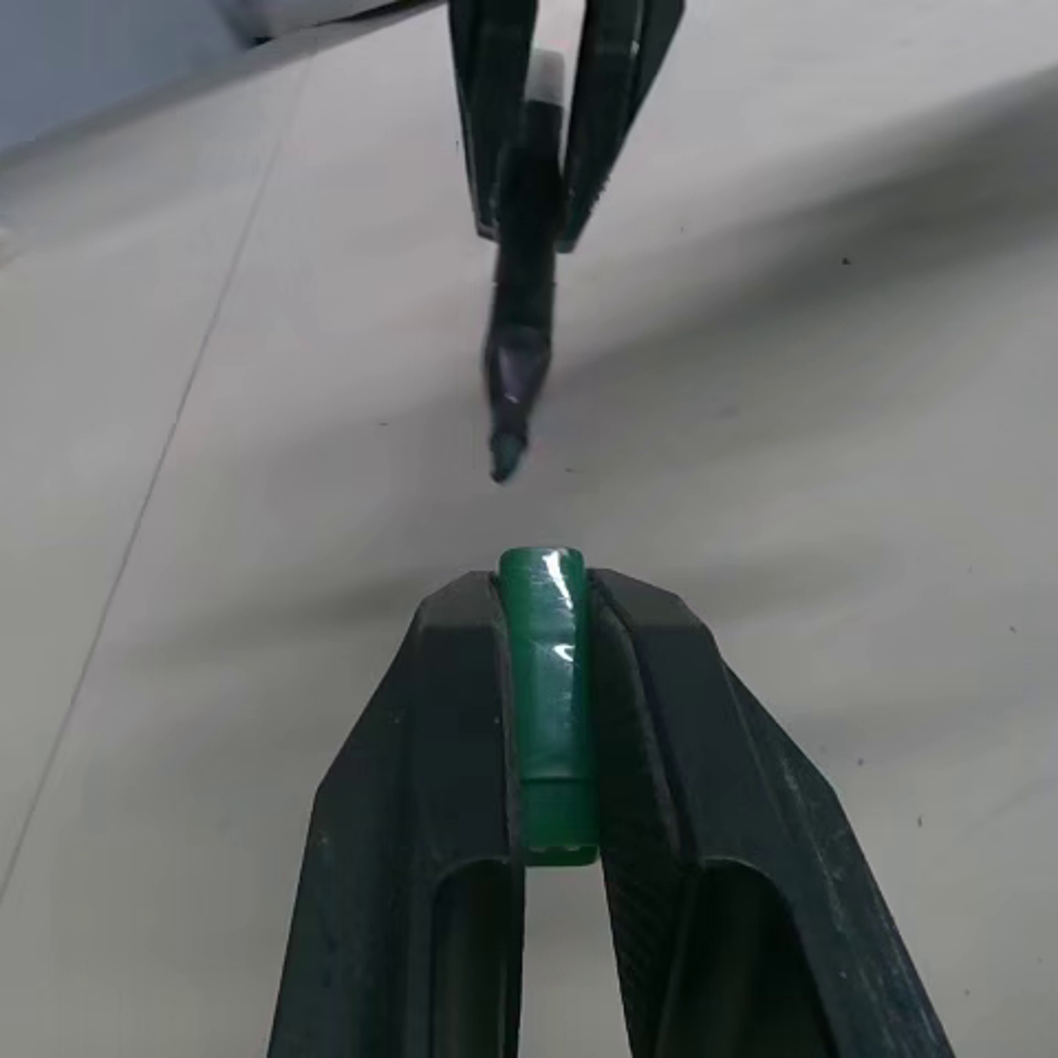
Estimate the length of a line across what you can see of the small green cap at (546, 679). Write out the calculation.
Physical span ≈ 3.4 cm
Endpoints: (541, 546), (555, 866)
Span in the image = √((555 − 541)² + (866 − 546)²) = 320 px
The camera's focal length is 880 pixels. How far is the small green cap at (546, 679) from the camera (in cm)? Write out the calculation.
Depth = focal length × physical span / span in the image = 880 × 3.4 / 320 = 9.3 cm
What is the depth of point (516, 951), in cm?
6.4
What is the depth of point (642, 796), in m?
0.068
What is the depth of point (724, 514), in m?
0.218
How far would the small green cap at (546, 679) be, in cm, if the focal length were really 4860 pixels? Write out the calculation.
Depth = focal length × physical span / span in the image = 4860 × 3.4 / 320 = 51.6 cm
